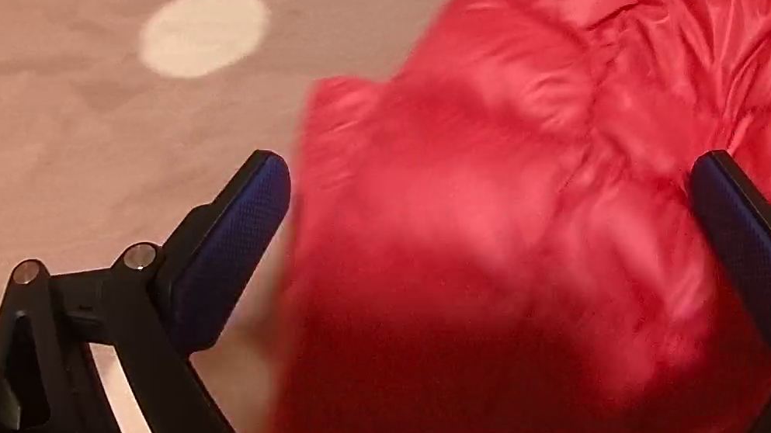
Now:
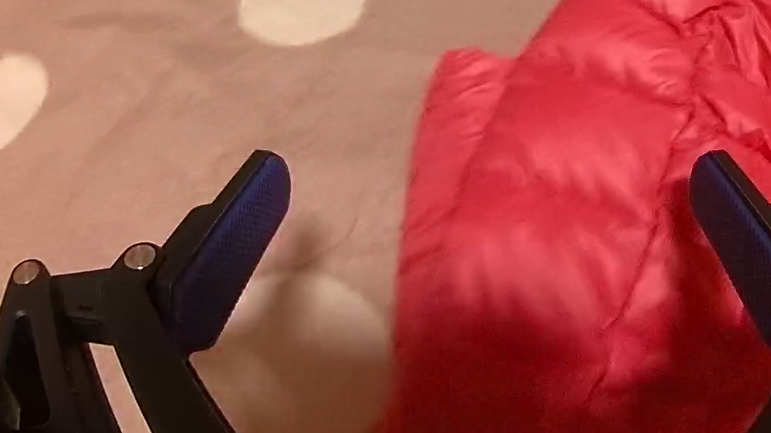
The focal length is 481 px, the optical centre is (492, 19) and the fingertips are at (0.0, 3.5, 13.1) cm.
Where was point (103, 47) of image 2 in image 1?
[19, 94]
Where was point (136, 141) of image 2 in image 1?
[47, 190]
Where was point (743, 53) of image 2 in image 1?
[665, 62]
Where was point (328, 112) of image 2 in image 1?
[224, 147]
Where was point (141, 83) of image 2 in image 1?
[51, 129]
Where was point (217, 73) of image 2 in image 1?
[120, 113]
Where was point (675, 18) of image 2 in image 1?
[574, 26]
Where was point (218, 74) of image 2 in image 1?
[121, 114]
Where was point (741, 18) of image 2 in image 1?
[662, 18]
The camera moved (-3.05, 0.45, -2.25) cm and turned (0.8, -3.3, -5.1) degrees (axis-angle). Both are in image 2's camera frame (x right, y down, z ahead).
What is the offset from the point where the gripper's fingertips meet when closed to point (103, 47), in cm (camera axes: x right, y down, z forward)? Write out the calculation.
In image 1: (19, 94)
Lens distortion: too large to triangulate
Depth by eye ≈ 17.9 cm
Right of the camera ≈ -19.1 cm
Down from the camera ≈ 1.4 cm
Offset = (right, down, depth) − fingertips = (-19.1, 1.4, 17.9) − (0.0, 3.5, 13.1) = (-19.1, -2.1, 4.8) cm
If I closed now, would that point be between the fingertips? no
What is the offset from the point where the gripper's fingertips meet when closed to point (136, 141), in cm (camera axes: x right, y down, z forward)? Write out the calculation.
In image 1: (47, 190)
Lens distortion: too large to triangulate
Depth by eye ≈ 15.3 cm
Right of the camera ≈ -14.6 cm
Down from the camera ≈ 5.0 cm
Offset = (right, down, depth) − fingertips = (-14.6, 5.0, 15.3) − (0.0, 3.5, 13.1) = (-14.6, 1.5, 2.2) cm
If I closed now, would that point be between the fingertips? no
